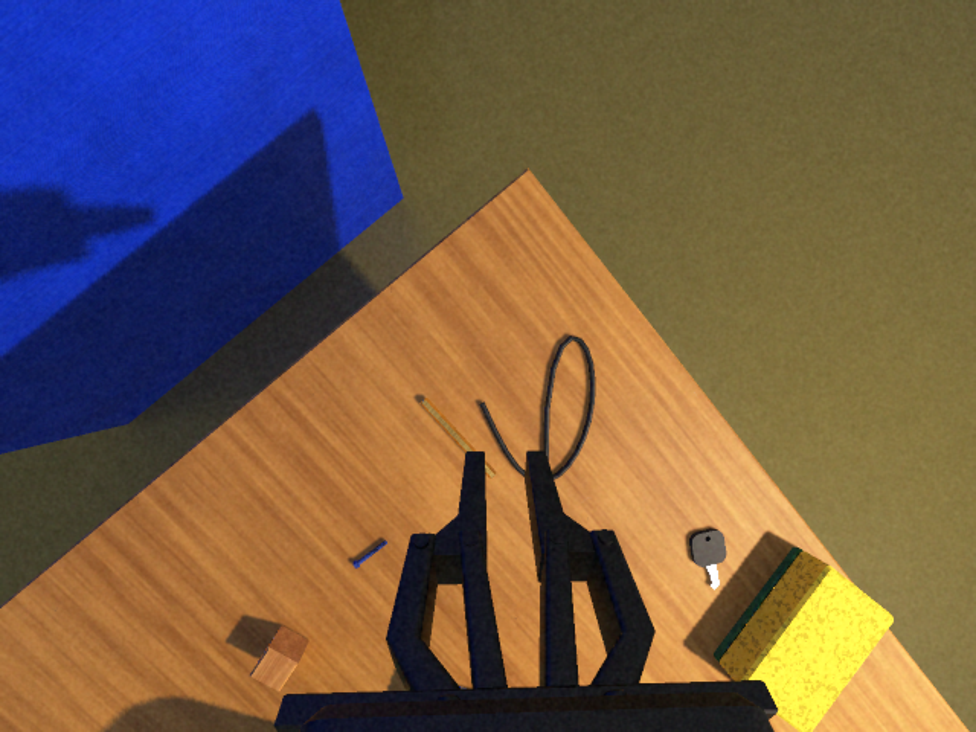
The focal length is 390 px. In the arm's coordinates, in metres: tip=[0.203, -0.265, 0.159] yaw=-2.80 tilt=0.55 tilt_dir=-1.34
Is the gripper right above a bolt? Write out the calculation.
Bolt: at (359, 561)
Where the gripper would land: (482, 416)
Gap right in the picture ≈ -0.087 m
Gap up in the picture ≈ -0.098 m
Picture right, in the arm's axes = (cos(yaw), sin(yaw)) = (cos(-2.80), sin(-2.80)) = (-0.942, -0.335)
Picture up, in the arm's axes = (-sin(yaw), cos(yaw)) = (0.335, -0.942)
Move = gap right × picture right + gap up × picture up = -0.087 × (-0.942, -0.335) + (-0.098) × (0.335, -0.942) = (0.049, 0.121) m
Target = tip + move = (0.203, -0.265) + (0.049, 0.121) = (0.252, -0.144) m
Distance to move = √(0.049² + 0.121²) = 0.131 m
Lined up (within 0.02 m)? 0.131 ≥ 0.02, so no
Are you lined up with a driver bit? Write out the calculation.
Driver bit: at (453, 432)
Where the gripper would land: (482, 416)
Gap right in the picture ≈ -0.020 m
Gap up in the picture ≈ -0.010 m
Picture right, in the arm's axes = (cos(yaw), sin(yaw)) = (cos(-2.80), sin(-2.80)) = (-0.942, -0.335)
Picture up, in the arm's axes = (-sin(yaw), cos(yaw)) = (0.335, -0.942)
Move = gap right × picture right + gap up × picture up = -0.020 × (-0.942, -0.335) + (-0.010) × (0.335, -0.942) = (0.015, 0.016) m
Target = tip + move = (0.203, -0.265) + (0.015, 0.016) = (0.218, -0.249) m
Distance to move = √(0.015² + 0.016²) = 0.022 m
Lined up (within 0.02 m)? 0.022 ≥ 0.02, so no
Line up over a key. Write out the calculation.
Key: at (708, 552)
Where the gripper would land: (482, 416)
Gap right in the picture ≈ 0.166 m
Gap up in the picture ≈ -0.106 m
Picture right, in the arm's axes = (cos(yaw), sin(yaw)) = (cos(-2.80), sin(-2.80)) = (-0.942, -0.335)
Picture up, in the arm's axes = (-sin(yaw), cos(yaw)) = (0.335, -0.942)
Move = gap right × picture right + gap up × picture up = 0.166 × (-0.942, -0.335) + (-0.106) × (0.335, -0.942) = (-0.192, 0.044) m
Target = tip + move = (0.203, -0.265) + (-0.192, 0.044) = (0.011, -0.221) m
Distance to move = √((-0.192)² + 0.044²) = 0.197 m
Lined up before moving (within 0.02 m)? 0.197 ≥ 0.02, so no
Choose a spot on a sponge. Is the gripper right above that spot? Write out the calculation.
Sponge: at (804, 638)
Where the gripper would land: (482, 416)
Gap right in the picture ≈ 0.221 m
Gap up in the picture ≈ -0.156 m
Picture right, in the arm's axes = (cos(yaw), sin(yaw)) = (cos(-2.80), sin(-2.80)) = (-0.942, -0.335)
Picture up, in the arm's axes = (-sin(yaw), cos(yaw)) = (0.335, -0.942)
Move = gap right × picture right + gap up × picture up = 0.221 × (-0.942, -0.335) + (-0.156) × (0.335, -0.942) = (-0.260, 0.073) m
Target = tip + move = (0.203, -0.265) + (-0.260, 0.073) = (-0.057, -0.192) m
Distance to move = √((-0.260)² + 0.073²) = 0.270 m
Lined up (within 0.02 m)? 0.270 ≥ 0.02, so no
